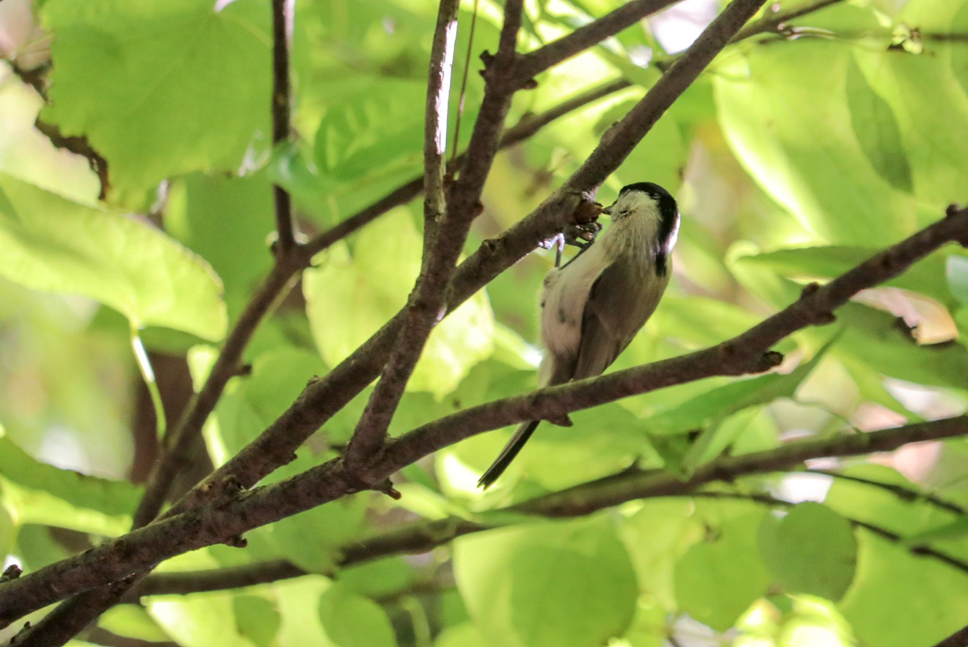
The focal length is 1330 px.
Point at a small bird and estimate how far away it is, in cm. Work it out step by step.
Pixel: (602, 295)
Edge pixels: (486, 487), (666, 191)
Span in the image = √((666 − 486)² + (487 − 191)²) = 346 px
True span ≈ 11.3 cm
Depth = focal length × true span / span in the image = 1330 × 11.3 / 346 = 43.4 cm
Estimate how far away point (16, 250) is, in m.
0.41
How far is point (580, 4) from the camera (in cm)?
42.8
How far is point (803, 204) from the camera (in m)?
0.42
